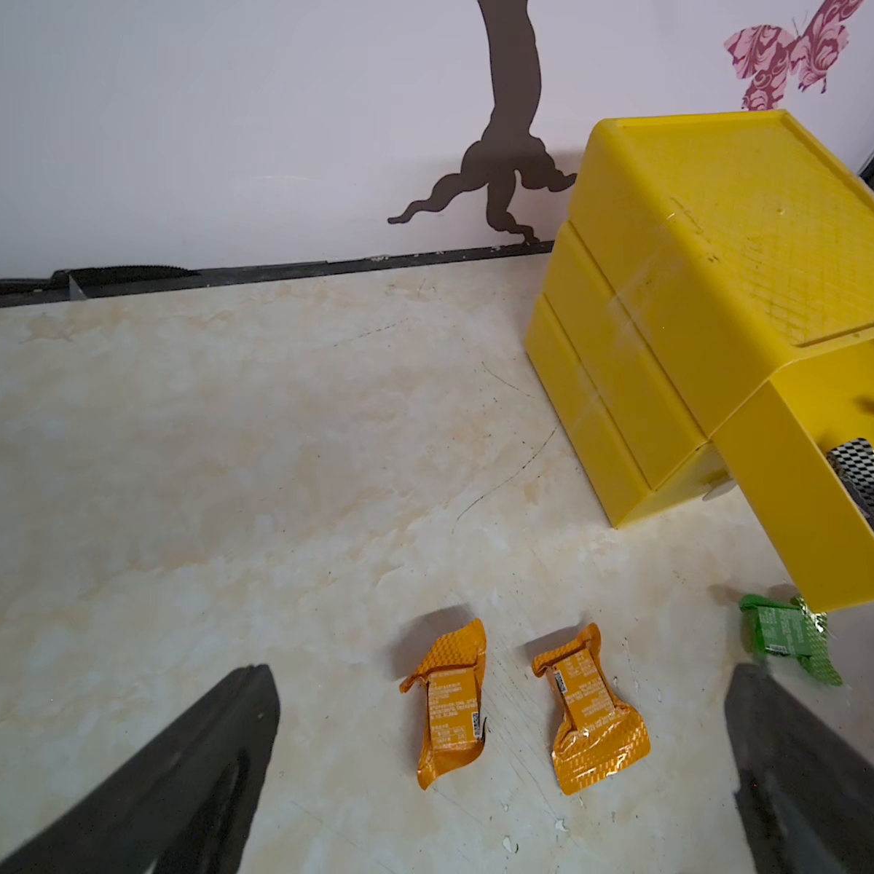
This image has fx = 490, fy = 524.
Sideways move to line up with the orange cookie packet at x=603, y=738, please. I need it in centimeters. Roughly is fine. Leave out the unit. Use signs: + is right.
8
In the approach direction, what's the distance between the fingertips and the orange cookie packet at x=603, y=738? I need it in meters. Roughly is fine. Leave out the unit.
0.14
